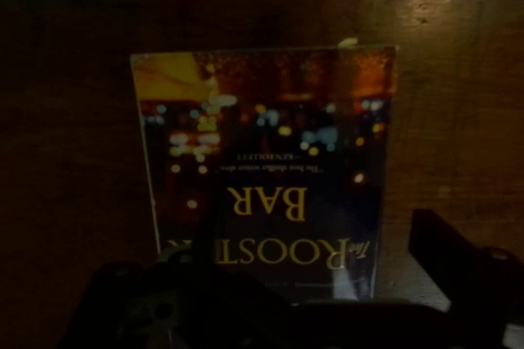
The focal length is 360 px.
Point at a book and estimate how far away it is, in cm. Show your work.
Pixel: (265, 119)
Opposite edges: (148, 180), (384, 172)
Size in the image = sqrt((384 - 148)^2 + (180 - 172)^2) = 236 px
Real size ≈ 10.1 cm
Depth = focal length * real size / size in the image = 360 * 10.1 / 236 = 15.4 cm
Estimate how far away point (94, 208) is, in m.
0.187
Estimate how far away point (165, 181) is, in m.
0.154
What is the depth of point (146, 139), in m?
0.149
